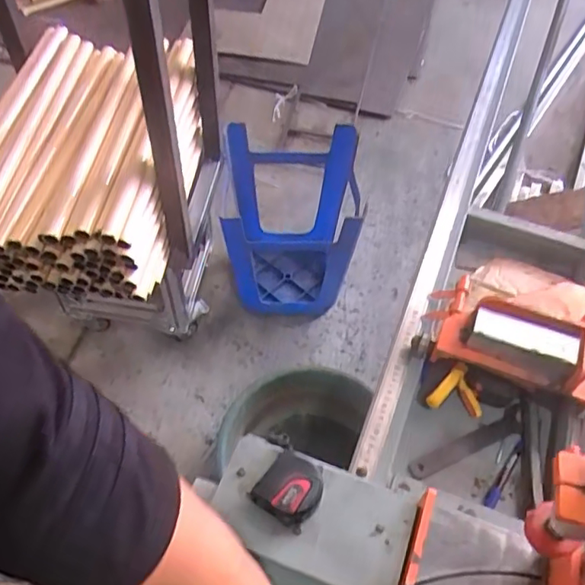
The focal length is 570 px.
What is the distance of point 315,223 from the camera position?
160.8cm

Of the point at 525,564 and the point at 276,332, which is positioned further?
the point at 276,332

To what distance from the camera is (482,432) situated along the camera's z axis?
2.595 feet

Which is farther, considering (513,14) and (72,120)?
(513,14)

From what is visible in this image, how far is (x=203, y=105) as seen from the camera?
1.215m

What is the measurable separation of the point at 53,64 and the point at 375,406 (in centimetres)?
100.7

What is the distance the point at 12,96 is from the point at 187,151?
0.405 m

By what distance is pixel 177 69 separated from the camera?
1126mm

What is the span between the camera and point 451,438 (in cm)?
78.8

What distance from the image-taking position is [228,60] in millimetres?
1968

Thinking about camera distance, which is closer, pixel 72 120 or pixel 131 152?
pixel 131 152

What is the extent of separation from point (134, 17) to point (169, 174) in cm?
30.2

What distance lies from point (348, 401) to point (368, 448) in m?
0.617

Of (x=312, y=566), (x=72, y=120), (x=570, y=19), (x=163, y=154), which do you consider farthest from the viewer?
(x=570, y=19)

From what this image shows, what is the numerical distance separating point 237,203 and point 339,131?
32.2cm

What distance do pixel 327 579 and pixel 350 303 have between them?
1.089 metres

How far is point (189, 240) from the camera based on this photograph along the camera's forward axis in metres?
1.153

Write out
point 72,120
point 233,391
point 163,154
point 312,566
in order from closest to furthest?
point 312,566, point 163,154, point 72,120, point 233,391

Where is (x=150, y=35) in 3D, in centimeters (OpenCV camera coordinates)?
(-20.2, -36.5, 81.0)

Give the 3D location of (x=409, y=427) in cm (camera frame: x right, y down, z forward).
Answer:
(16.2, 18.8, 79.2)

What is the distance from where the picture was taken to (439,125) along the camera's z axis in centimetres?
205.1

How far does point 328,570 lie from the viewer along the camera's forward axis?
558mm

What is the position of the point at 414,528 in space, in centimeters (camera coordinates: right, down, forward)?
(12.4, 23.9, 57.7)
